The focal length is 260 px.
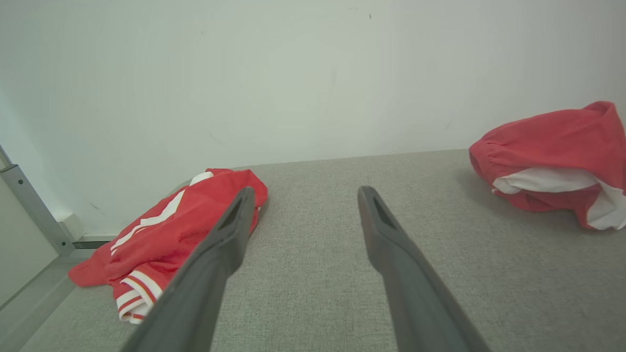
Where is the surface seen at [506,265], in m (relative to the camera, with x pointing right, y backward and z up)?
(0.177, -0.232, -0.082)

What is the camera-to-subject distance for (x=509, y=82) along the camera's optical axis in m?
0.59

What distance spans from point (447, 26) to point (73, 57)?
2.920ft

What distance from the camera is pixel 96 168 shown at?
745 millimetres

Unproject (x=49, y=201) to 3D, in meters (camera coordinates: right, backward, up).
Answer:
(-0.891, -0.809, -0.086)

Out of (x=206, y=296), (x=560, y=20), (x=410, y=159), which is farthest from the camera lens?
(x=560, y=20)

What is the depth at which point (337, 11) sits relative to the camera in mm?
555

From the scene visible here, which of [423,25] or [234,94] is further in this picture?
[234,94]

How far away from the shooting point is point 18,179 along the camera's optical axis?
639 millimetres

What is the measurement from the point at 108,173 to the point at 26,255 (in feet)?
1.03

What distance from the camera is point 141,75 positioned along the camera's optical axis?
2.064 ft

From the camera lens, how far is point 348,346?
19.1 cm

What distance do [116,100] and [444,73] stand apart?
0.81 m

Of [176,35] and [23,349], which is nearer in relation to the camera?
[23,349]

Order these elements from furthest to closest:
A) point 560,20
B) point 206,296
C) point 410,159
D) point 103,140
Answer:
point 103,140, point 560,20, point 410,159, point 206,296

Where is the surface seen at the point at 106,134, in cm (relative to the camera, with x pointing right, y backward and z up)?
(-57.9, -70.0, 11.8)

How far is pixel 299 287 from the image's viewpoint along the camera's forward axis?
0.24 m

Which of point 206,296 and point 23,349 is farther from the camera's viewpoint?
point 23,349

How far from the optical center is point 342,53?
587mm

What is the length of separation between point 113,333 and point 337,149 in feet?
1.86

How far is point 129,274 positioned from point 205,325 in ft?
0.81

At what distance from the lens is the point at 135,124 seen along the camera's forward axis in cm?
68.3

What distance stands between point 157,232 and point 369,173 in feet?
1.00
